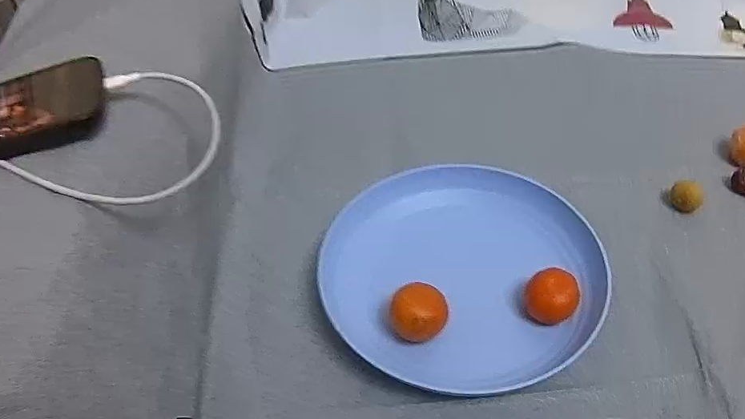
[request] Which is nearer in depth, the black phone or the blue plate?
[reply] The black phone, by the look of it.
[request] Before the grasp: does the blue plate fit within a 12 centimeters grip aperture? Yes or no?
[reply] No.
